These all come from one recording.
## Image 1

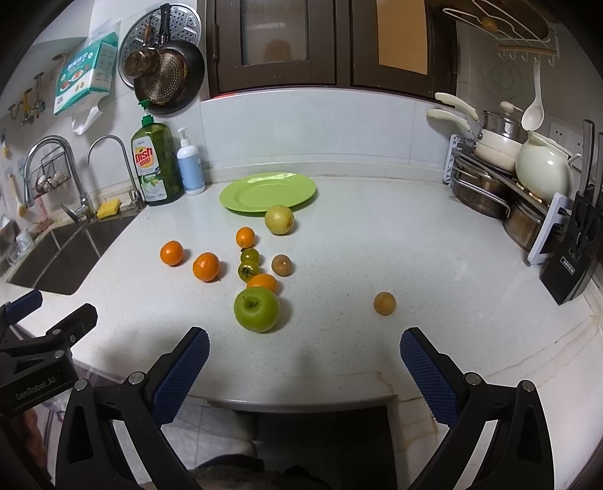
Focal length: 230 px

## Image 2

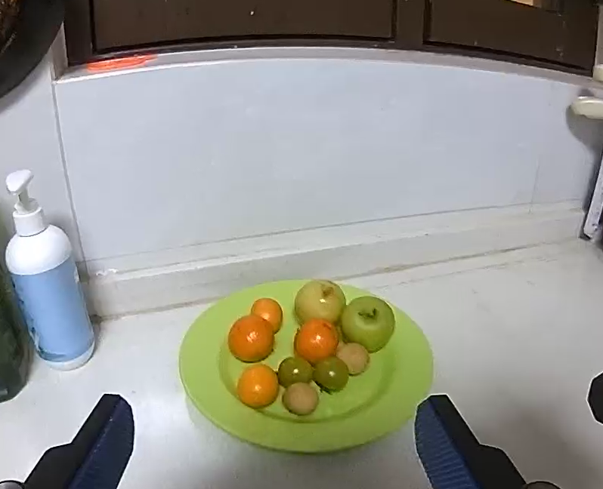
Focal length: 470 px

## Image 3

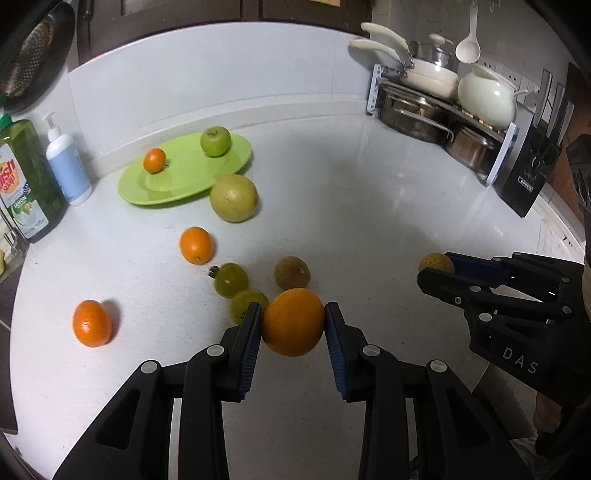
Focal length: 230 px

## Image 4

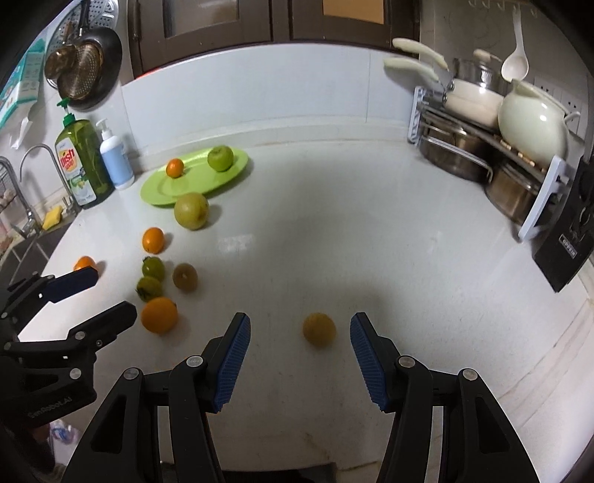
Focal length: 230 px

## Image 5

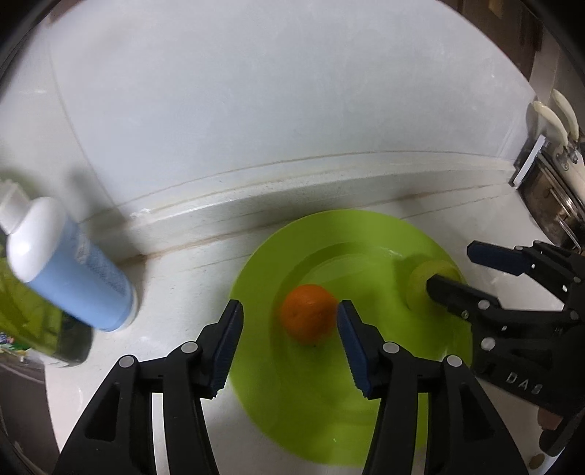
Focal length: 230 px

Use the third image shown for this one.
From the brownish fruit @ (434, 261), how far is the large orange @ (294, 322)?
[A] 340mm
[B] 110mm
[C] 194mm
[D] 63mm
[B]
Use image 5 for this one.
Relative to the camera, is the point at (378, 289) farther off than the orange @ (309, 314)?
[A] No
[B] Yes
[B]
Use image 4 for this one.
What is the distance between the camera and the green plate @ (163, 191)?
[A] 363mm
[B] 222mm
[A]
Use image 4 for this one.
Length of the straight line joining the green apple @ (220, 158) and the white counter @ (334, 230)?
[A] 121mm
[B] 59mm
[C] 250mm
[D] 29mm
[C]
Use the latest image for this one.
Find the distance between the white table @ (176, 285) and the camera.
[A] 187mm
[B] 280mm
[A]
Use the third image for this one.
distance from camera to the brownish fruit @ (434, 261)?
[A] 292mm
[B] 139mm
[B]
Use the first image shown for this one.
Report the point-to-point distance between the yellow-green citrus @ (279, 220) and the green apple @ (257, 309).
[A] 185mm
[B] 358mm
[A]
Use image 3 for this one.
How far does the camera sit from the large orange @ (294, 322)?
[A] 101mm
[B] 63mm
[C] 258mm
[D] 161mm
[A]
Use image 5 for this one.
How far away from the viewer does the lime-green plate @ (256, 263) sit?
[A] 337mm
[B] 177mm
[B]
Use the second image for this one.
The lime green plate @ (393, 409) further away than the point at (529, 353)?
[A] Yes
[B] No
[B]
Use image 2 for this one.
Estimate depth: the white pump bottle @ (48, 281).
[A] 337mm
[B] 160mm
[A]
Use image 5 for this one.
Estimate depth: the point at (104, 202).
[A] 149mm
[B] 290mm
[A]
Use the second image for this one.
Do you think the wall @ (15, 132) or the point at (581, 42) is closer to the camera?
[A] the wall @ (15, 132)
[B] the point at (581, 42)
[A]
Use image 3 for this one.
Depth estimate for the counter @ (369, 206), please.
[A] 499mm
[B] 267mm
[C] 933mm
[B]
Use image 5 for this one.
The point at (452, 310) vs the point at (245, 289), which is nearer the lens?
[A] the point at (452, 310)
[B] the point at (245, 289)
[A]
